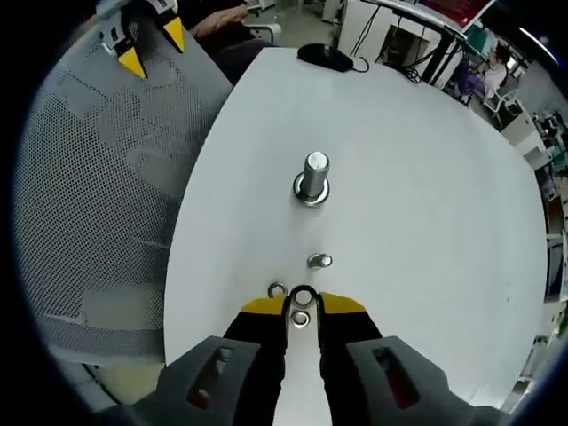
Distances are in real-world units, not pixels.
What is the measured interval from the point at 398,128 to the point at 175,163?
12.92 inches

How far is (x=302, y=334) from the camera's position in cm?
15.9

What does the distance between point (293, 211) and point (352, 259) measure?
3.12 inches

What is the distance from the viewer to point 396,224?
193 mm

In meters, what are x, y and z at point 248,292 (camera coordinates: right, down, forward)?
(-0.045, 0.079, 0.171)

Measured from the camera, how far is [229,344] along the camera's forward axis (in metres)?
0.054

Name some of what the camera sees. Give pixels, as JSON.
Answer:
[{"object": "washer", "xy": [303, 298]}]

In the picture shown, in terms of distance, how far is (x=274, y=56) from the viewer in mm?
291

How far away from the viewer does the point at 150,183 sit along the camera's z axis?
0.180 meters

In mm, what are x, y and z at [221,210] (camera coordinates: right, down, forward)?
(-80, -2, 194)

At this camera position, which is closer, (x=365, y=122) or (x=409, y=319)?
(x=409, y=319)

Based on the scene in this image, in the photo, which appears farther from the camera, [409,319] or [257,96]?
[257,96]

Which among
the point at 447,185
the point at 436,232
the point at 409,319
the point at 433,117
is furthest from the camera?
the point at 433,117

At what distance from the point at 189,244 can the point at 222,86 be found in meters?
0.252

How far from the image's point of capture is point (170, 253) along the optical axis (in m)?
0.178

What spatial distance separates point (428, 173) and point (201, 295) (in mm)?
328

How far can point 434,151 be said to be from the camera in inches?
8.93

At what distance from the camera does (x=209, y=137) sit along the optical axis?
0.222 m
